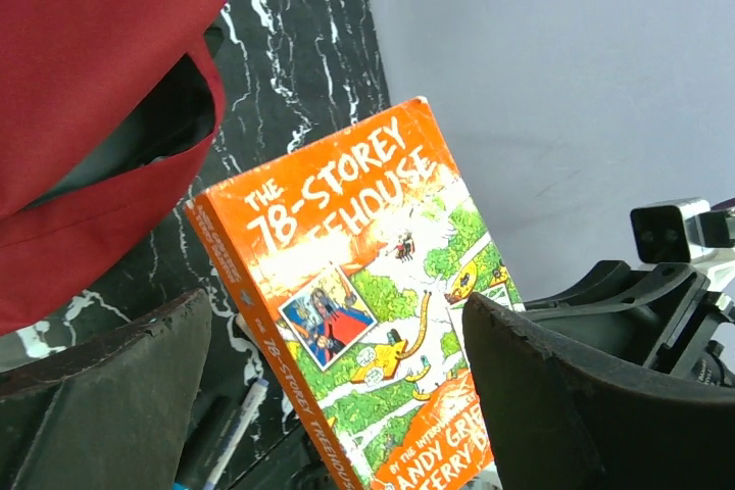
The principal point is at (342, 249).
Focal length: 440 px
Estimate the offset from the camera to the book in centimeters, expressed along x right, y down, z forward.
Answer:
[0.2, -0.6, 22.2]
